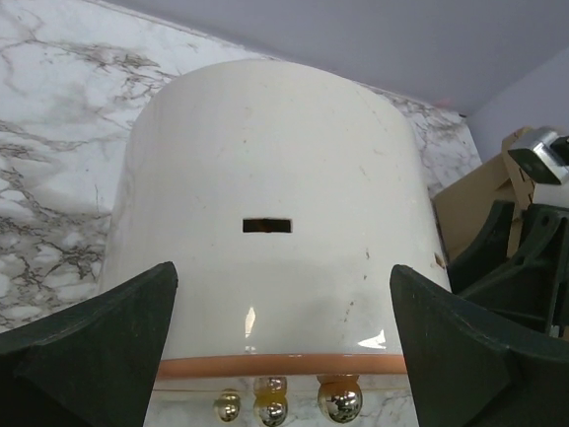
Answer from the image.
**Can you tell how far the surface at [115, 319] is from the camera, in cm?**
Roughly 10.1 cm

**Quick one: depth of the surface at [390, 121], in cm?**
Roughly 24.5 cm

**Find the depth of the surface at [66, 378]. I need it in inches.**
Roughly 3.2 in

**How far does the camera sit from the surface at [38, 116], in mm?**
Roughly 391 mm

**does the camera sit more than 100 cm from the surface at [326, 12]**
No

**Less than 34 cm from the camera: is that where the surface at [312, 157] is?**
Yes

